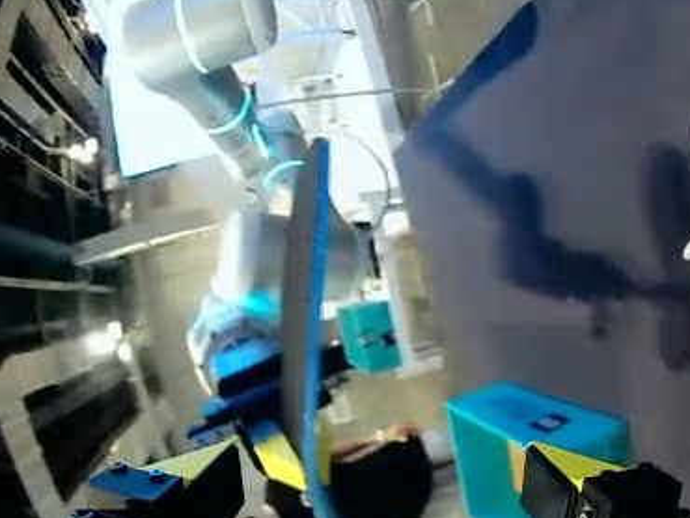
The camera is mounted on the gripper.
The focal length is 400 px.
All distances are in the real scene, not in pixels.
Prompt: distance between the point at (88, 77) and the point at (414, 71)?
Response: Approximately 6.48 m.

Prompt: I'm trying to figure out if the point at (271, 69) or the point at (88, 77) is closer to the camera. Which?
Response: It's the point at (271, 69).

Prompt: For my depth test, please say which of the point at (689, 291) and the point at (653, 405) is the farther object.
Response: the point at (653, 405)

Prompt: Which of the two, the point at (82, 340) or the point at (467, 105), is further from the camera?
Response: Looks like the point at (82, 340).

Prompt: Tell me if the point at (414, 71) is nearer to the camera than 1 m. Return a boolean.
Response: false

